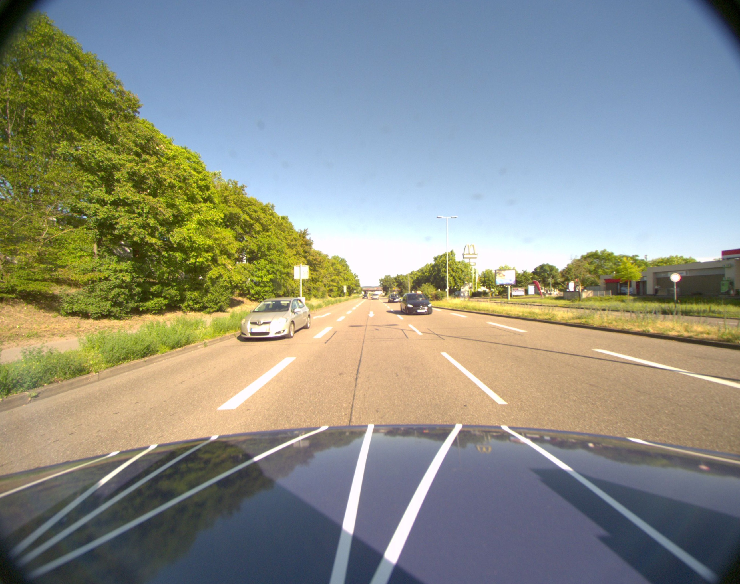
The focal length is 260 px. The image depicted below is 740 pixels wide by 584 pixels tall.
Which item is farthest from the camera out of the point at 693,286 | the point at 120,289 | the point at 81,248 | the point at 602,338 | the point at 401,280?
the point at 401,280

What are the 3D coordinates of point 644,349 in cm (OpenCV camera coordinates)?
(731, 147, 697)

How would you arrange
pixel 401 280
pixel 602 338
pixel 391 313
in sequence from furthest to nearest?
pixel 401 280
pixel 391 313
pixel 602 338

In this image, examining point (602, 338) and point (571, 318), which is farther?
point (571, 318)

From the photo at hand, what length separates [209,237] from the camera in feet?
51.9

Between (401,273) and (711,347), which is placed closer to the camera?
(711,347)

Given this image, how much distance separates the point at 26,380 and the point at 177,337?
10.2ft

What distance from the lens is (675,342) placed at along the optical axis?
7.33m

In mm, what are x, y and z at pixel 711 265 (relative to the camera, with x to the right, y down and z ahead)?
(41386, -3602, 31666)

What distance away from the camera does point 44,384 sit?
4.38 m

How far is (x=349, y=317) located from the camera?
18488 mm

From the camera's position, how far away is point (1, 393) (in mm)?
3807

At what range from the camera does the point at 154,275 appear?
1228cm

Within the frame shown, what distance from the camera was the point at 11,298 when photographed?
903 centimetres

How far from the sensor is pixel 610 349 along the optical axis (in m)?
7.11

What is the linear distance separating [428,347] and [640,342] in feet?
20.9

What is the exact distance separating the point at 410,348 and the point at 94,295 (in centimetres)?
1222

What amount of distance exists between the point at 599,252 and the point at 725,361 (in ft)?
226

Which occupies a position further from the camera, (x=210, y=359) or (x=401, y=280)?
(x=401, y=280)

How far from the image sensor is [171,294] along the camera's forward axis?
499 inches

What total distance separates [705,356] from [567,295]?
141 feet

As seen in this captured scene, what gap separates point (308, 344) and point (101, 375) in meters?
4.91

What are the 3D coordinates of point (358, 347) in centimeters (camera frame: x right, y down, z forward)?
(-41, 164, 804)
